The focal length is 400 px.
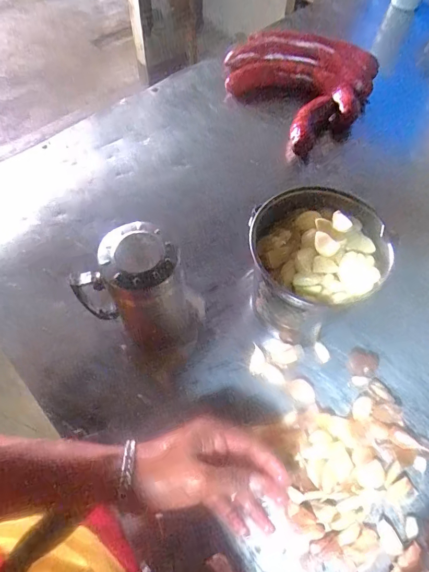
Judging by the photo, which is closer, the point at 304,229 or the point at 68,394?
the point at 304,229

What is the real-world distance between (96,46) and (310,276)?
2.189 m

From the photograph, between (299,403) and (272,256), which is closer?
(272,256)

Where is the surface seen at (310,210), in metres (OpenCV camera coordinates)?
(0.097, -0.076, 0.408)

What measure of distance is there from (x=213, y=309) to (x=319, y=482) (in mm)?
219

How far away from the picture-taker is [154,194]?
0.586 m

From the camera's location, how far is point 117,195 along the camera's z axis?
0.578 m

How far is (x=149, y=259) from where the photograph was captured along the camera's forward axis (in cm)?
36.3

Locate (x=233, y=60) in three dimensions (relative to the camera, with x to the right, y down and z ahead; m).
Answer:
(0.032, -0.386, 0.690)

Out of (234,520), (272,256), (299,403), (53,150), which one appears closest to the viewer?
(234,520)

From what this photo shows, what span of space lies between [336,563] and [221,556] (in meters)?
0.105

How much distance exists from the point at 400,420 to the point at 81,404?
346mm

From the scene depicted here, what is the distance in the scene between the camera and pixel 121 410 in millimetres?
447

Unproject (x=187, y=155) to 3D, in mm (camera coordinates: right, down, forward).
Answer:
(-42, -200, 616)

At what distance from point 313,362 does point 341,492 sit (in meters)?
0.133

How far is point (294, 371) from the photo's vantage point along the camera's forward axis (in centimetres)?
45.6

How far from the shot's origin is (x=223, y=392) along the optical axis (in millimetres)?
450

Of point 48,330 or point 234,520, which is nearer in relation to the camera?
point 234,520

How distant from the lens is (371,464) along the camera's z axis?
1.327 ft

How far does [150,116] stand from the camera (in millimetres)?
665

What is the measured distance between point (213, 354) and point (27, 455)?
0.220 metres

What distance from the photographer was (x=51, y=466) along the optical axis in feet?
1.040

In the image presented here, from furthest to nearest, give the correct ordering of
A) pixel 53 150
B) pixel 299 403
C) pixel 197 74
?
pixel 197 74, pixel 53 150, pixel 299 403
